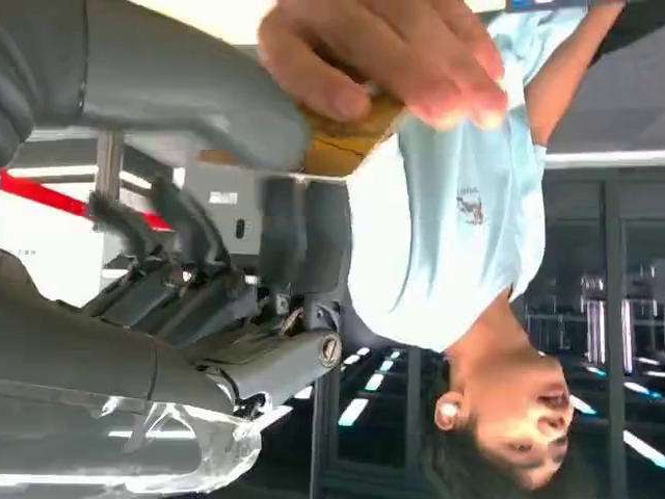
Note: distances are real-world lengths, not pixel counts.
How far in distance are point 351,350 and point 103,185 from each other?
8.280 feet

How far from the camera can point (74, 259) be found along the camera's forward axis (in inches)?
107.52

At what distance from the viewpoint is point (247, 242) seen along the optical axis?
3.342 feet

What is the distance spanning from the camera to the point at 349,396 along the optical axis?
3.420m

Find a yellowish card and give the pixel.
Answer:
(343, 149)

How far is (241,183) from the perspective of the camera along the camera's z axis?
1061 mm

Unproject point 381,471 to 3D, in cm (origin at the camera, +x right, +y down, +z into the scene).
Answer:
(34.2, 156.8, 318.3)

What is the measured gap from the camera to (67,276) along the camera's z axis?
271.6cm

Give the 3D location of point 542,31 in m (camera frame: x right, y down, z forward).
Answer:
(0.281, -0.293, 0.625)

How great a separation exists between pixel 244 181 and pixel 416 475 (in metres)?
2.806

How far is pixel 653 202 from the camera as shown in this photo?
3409mm

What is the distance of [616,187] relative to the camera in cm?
349.4

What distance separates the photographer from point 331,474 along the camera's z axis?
324.2 cm
